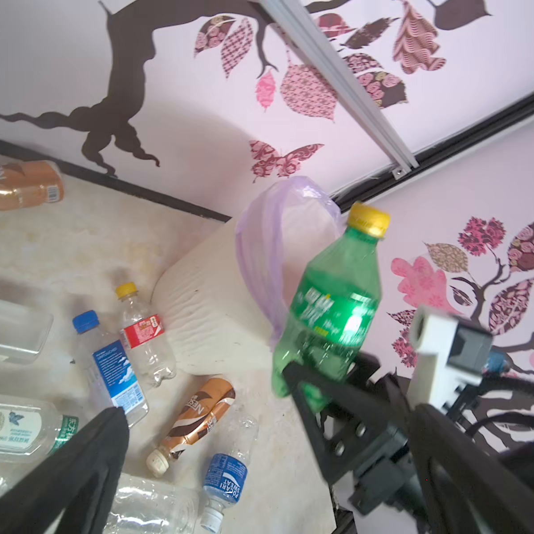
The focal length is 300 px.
[request] Which half of the picture would contain the yellow cap at [366, 219], right or left, after a flip that keeps the top and bottom edges where they are?
[reply] Left
[request] Suppose the green bottle at [337, 299] was the goal and the gripper had been traveling to the right as the camera sees it. Has it overshot or stopped short?
[reply] Stopped short
